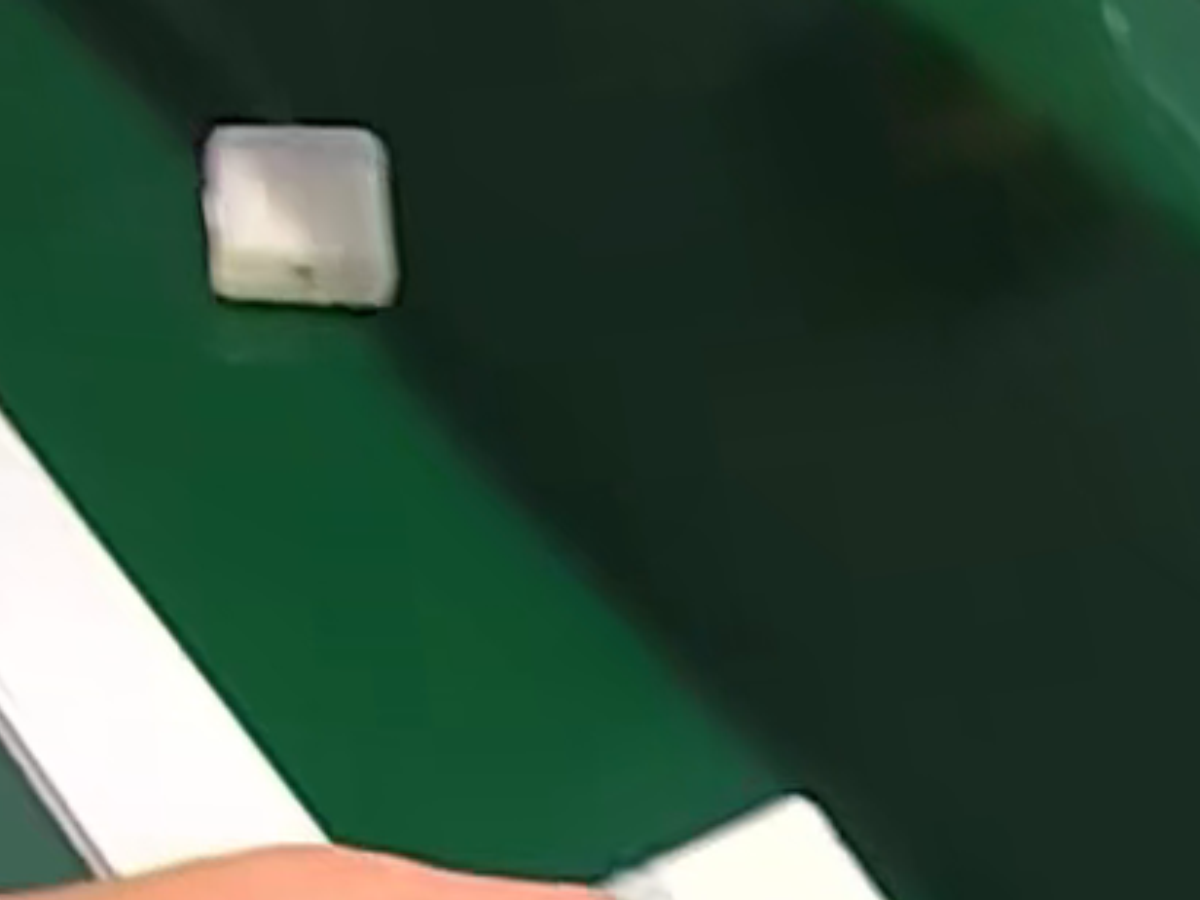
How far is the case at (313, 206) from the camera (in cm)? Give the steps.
Edges: (202, 220), (395, 220)
Actual size ≈ 4.9 cm
Size in pixels = 395 − 202 = 193 px
Focal length ≈ 2250 px
Depth = focal length × actual size ÷ size in pixels = 2250 × 4.9 ÷ 193 = 57.1 cm
